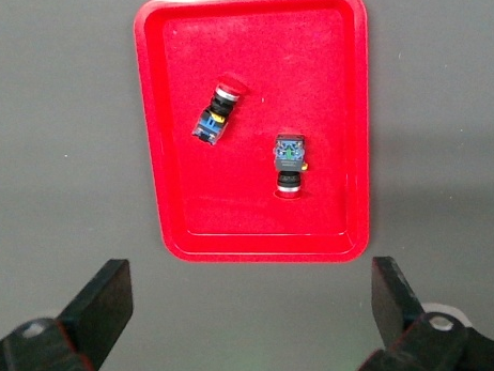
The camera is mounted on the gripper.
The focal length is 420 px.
The red tray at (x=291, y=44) is positioned to the gripper's right.
The axial distance from the jaws to the red tray is 34 cm.
In image space, the end effector points at the red tray after moving up.
